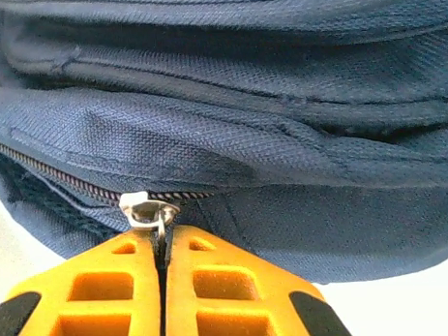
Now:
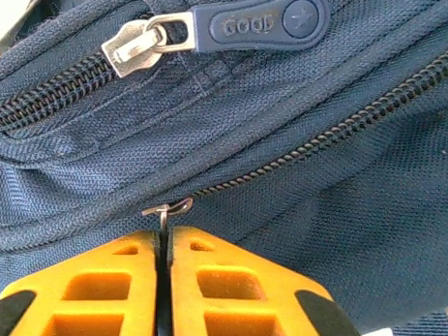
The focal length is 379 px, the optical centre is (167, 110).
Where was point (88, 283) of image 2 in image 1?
on the gripper
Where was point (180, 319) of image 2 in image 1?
on the gripper
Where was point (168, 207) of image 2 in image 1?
moved
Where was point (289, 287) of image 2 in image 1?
on the gripper
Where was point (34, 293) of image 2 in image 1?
on the gripper
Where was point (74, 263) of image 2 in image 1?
on the gripper
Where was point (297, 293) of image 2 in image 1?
on the gripper
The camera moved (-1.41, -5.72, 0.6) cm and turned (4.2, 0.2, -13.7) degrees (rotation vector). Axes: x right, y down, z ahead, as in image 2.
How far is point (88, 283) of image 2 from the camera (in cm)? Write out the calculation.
In image 1: it moves with the camera, so can't triangulate
Depth ~ 7.2 cm
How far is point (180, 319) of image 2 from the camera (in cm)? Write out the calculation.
In image 1: it moves with the camera, so can't triangulate
Depth ~ 5.6 cm
